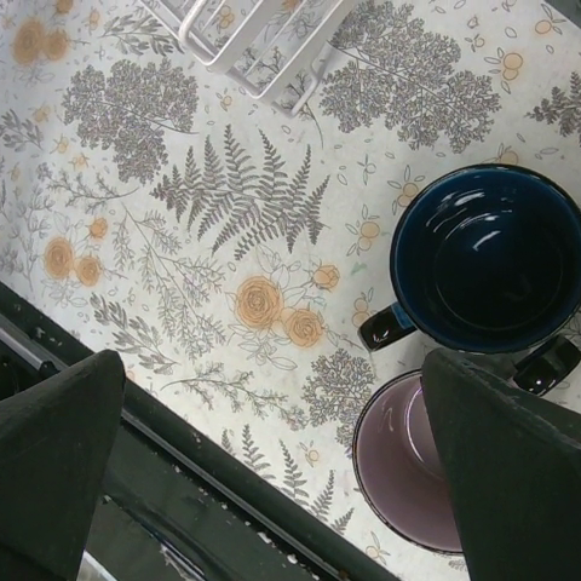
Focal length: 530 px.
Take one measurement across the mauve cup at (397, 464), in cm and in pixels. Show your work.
Real size ≈ 7.6 cm
Edge pixels: (380, 389), (416, 543)
Size in the image = sqrt((416 - 380)^2 + (543 - 389)^2) = 158 px
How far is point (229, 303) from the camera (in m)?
0.403
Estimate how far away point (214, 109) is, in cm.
41.3
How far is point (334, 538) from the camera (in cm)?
36.5
